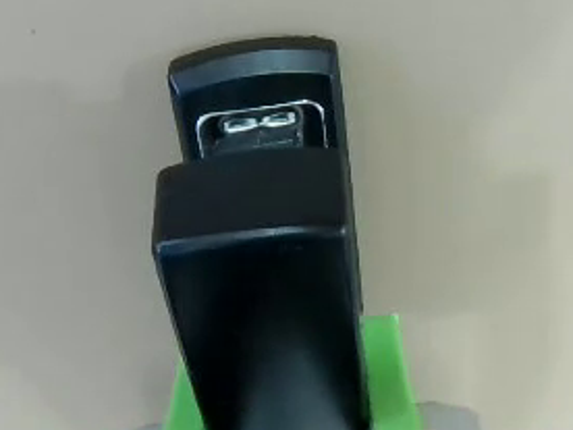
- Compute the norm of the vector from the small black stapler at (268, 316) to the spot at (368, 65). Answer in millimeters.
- I get 63 millimetres.
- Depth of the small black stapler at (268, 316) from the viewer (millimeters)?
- 106 millimetres.
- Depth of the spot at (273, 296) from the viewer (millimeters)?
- Somewhere near 104 millimetres.
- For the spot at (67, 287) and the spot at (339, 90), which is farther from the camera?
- That's the spot at (67, 287).
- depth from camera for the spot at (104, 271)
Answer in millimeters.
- About 166 millimetres.
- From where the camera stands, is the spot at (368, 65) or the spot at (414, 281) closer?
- The spot at (368, 65), I think.
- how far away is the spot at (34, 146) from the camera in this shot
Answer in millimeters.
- That's 151 millimetres.
